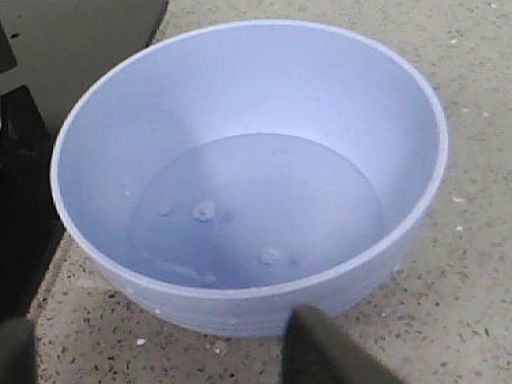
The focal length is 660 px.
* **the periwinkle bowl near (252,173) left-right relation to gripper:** right
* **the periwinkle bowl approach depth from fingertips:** 0.196 m
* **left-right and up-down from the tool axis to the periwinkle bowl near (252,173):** right by 0.045 m / down by 0.037 m
